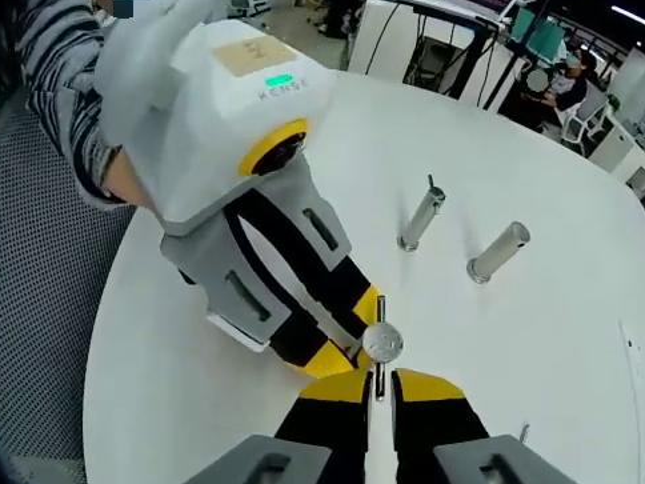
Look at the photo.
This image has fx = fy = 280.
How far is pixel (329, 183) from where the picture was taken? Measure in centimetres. Around 26.6 centimetres.
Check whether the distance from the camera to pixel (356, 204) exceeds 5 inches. Yes
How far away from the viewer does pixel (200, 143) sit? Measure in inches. About 2.6 inches.
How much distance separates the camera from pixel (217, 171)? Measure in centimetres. 7.7 centimetres, roughly.
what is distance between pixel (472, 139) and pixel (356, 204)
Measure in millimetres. That's roughly 255 millimetres.
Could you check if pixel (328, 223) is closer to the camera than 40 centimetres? Yes
